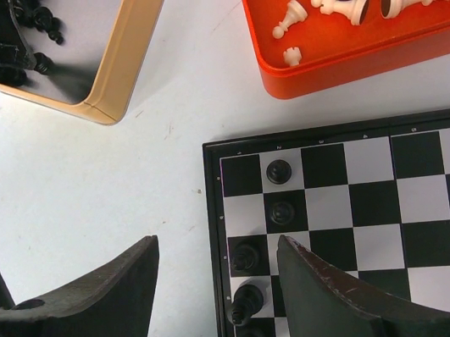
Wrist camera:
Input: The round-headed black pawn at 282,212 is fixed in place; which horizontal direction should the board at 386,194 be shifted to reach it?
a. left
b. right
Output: a
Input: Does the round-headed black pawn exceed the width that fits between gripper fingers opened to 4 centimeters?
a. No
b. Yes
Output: a
